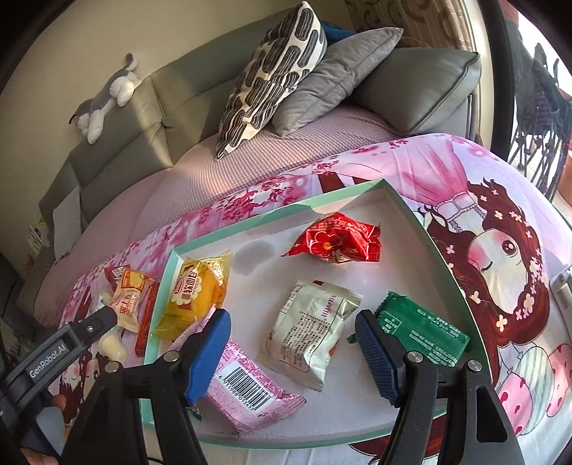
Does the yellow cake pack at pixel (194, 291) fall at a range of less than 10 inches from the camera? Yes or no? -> yes
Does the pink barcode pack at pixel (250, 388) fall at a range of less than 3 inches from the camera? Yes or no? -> no
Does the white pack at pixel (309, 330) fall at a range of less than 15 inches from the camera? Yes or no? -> yes
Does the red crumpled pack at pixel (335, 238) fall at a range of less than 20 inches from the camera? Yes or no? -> yes
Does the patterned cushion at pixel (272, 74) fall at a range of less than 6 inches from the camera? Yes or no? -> no
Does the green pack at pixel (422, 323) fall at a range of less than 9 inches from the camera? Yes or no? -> yes
